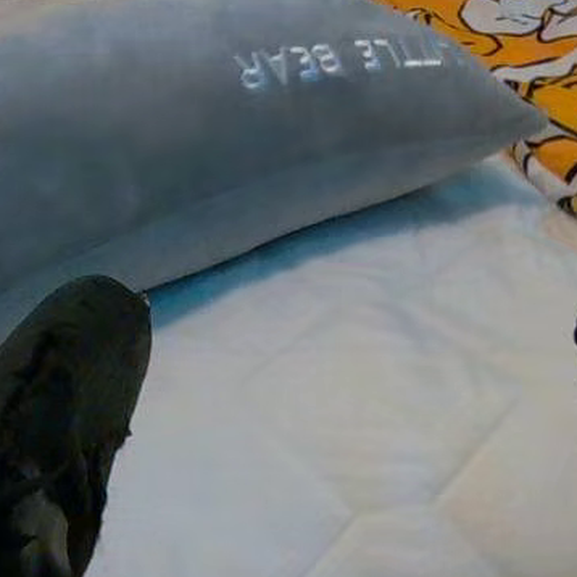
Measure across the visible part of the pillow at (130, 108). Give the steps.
True size ≈ 15.9 cm
Edge pixels: (90, 0), (191, 271)
Size in the image = √((191 − 90)² + (271 − 0)²) = 289 px
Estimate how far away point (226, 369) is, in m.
0.330
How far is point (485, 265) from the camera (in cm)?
38.6
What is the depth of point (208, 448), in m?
0.297
